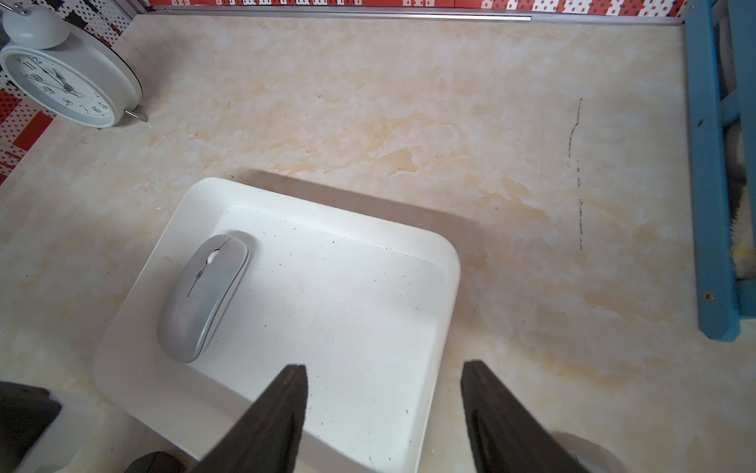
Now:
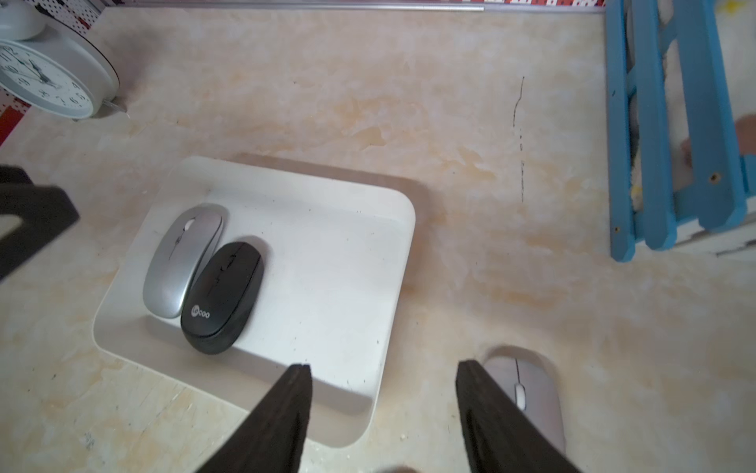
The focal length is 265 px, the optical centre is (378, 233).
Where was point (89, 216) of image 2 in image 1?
[103, 230]
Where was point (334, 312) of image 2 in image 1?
[352, 366]
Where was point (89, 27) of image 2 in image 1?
[120, 34]
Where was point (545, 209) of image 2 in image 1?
[610, 261]
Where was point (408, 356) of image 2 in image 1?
[439, 431]
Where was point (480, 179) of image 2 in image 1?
[528, 218]
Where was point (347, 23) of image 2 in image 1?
[378, 33]
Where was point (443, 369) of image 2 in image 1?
hidden
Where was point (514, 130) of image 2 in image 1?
[569, 161]
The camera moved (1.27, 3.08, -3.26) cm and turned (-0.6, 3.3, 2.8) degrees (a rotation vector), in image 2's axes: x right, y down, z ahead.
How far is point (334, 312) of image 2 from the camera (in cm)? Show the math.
In image 1: (352, 366)
Lens distortion: small, but non-square pixels can throw off triangulation
Depth by eye ≈ 24.9 cm
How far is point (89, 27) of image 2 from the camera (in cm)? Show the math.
In image 1: (120, 34)
Lens distortion: small, but non-square pixels can throw off triangulation
Depth by eye ≈ 51.1 cm
